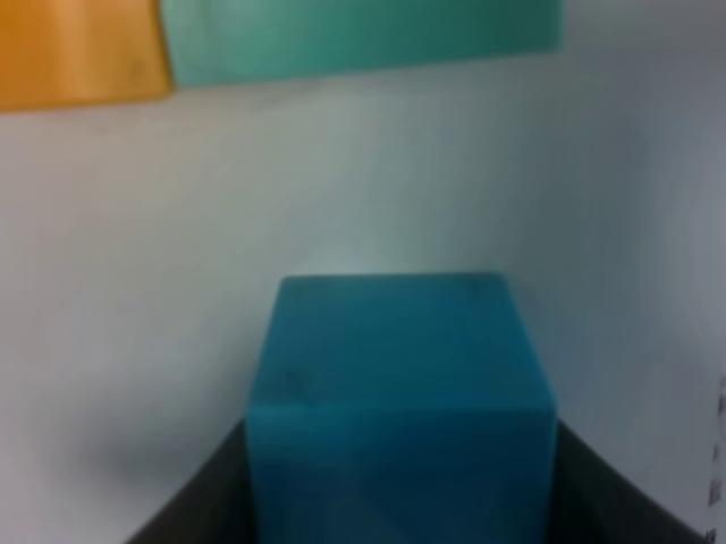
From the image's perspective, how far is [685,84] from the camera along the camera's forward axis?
0.12 metres

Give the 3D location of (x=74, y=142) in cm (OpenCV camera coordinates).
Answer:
(-4.8, -2.2, 11.5)

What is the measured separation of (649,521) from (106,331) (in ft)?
0.32

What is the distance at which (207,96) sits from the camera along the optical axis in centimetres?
11.4

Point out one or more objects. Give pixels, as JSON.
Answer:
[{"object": "blue block", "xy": [398, 387]}, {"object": "teal block", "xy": [364, 35]}]

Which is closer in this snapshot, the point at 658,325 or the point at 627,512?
the point at 627,512

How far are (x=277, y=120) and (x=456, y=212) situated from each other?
0.117 feet

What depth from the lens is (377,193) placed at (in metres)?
0.12

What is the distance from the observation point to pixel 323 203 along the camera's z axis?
0.12 m

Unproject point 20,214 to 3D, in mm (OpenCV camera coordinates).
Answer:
(-59, -10, 120)

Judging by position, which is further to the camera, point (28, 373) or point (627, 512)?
point (28, 373)

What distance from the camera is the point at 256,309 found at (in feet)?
0.43

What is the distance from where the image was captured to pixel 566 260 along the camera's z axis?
0.13 m

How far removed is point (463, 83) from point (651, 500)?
0.229ft

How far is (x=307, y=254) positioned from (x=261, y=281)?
1.0 centimetres

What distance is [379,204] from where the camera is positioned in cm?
12.4

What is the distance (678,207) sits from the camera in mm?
127
